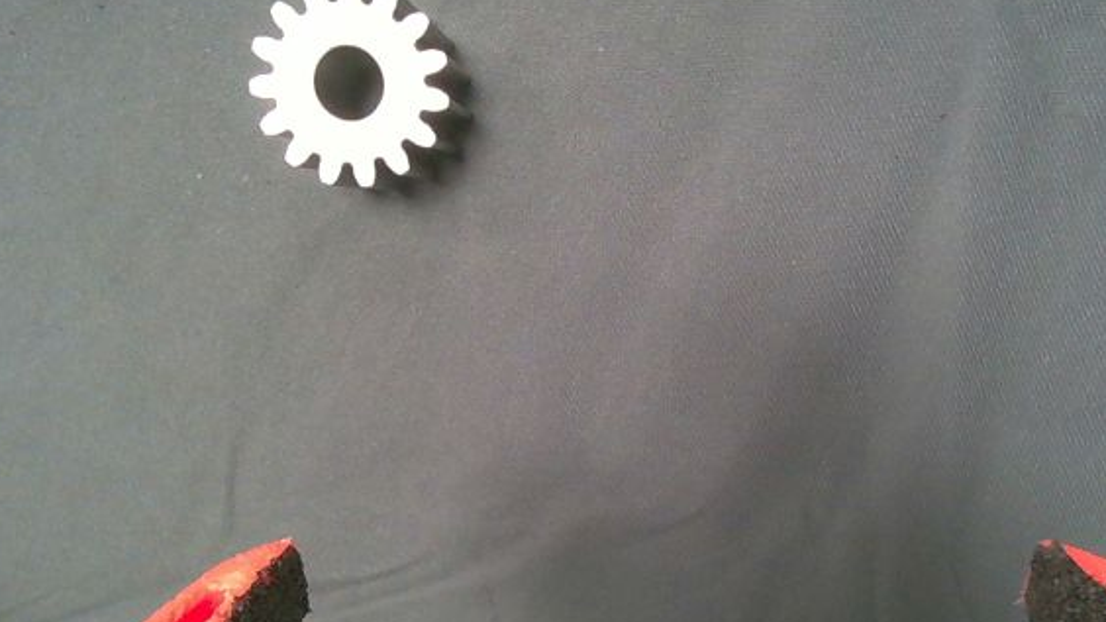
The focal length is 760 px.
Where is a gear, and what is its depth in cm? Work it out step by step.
Pixel: (353, 87)
Edge pixels: (288, 131), (430, 22)
Span in pixels = sqrt((430 - 288)^2 + (131 - 22)^2) = 179 px
Actual span: about 3.7 cm
Distance from the camera = focal length * actual span / span in pixels = 760 * 3.7 / 179 = 15.7 cm
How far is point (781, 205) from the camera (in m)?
0.18
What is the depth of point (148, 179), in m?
0.18
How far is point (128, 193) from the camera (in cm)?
18.3
